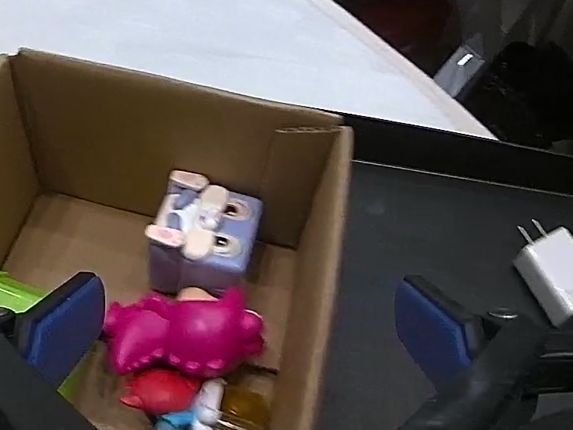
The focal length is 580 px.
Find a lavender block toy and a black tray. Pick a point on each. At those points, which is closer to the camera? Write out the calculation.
Lavender block toy: pixel (202, 232), depth ≈ 24.4 cm
Black tray: pixel (439, 204), depth ≈ 32.4 cm
Comparison: 24.4 < 32.4
Closer: lavender block toy
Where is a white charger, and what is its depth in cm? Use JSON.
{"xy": [555, 267], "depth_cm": 27.6}
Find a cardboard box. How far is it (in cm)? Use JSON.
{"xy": [44, 182], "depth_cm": 29.3}
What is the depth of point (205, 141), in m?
0.248
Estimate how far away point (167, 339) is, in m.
0.221
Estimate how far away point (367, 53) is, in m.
0.411
